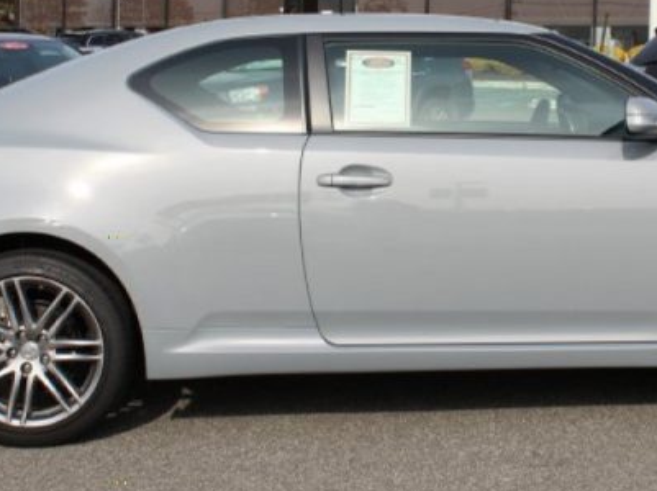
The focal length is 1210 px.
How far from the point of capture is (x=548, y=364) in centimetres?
475

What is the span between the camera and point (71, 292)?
4797 millimetres

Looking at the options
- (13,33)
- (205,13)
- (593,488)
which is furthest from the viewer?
(205,13)

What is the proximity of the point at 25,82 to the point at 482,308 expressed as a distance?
83.7 inches

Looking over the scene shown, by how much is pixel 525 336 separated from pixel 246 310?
43.0 inches

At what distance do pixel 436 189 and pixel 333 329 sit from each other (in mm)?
684

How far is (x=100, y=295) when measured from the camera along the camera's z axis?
15.7 ft

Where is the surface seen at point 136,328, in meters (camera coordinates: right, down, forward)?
(-0.75, 0.32, 4.88)

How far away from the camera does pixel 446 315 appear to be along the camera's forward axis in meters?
4.72

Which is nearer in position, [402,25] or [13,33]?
[402,25]

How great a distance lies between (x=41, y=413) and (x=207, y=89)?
1.42 m

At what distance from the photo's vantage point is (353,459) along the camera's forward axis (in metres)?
4.62

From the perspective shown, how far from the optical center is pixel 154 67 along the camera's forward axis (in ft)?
16.2

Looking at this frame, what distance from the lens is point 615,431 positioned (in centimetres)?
478

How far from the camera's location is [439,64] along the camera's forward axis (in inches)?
191

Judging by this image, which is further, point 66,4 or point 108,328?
point 66,4

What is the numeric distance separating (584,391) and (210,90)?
6.82 ft

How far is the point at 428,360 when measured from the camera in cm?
475

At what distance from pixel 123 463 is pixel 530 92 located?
214 cm

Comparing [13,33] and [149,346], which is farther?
[13,33]

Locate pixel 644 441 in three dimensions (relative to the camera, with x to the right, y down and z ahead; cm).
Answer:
(122, 76, 465)

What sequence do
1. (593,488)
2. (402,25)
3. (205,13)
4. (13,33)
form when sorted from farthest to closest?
(205,13) > (13,33) > (402,25) > (593,488)

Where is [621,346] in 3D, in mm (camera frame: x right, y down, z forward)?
(1157, 400, 4733)
